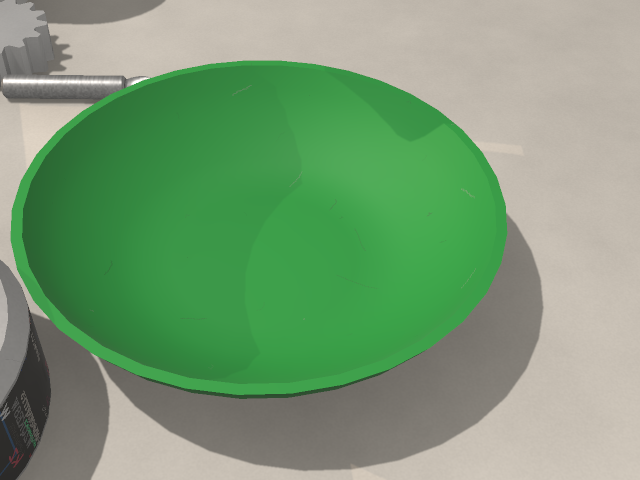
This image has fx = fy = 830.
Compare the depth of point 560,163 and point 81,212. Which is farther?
point 560,163
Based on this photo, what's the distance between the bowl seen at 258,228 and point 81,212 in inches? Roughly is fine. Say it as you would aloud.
two inches
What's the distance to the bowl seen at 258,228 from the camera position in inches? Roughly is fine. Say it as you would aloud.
ten inches
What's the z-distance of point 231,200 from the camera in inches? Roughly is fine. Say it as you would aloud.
eleven inches
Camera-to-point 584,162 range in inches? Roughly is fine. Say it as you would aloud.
twelve inches
